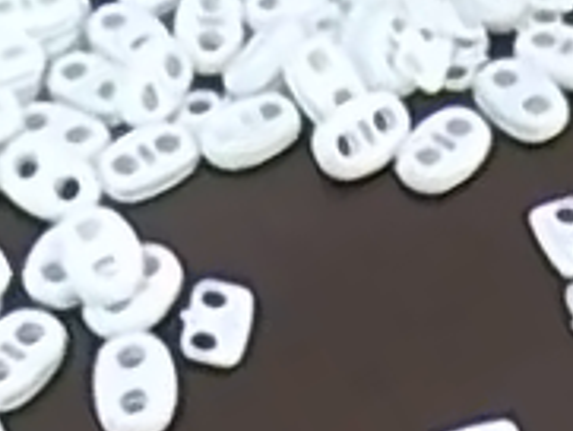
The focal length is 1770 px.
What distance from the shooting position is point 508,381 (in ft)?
1.099

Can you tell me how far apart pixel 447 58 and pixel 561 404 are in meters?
0.089

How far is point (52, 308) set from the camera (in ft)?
1.131

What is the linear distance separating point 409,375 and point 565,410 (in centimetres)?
3.0

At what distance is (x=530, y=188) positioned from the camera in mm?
365

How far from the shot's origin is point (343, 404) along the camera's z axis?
33.4 centimetres

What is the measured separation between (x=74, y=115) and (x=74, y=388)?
2.64 inches

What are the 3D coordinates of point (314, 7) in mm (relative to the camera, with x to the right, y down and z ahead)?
(6, -46, 394)

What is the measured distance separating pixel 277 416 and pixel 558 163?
85 mm

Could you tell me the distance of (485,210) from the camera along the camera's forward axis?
362mm

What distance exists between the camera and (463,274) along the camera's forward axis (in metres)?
0.351

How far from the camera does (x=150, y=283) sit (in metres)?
0.346

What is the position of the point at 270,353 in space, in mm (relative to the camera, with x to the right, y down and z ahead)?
(-3, 27, 342)

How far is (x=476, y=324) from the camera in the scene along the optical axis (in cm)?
34.4

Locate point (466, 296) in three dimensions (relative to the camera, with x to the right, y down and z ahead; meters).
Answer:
(0.036, 0.016, 0.348)

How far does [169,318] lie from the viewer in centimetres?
34.4
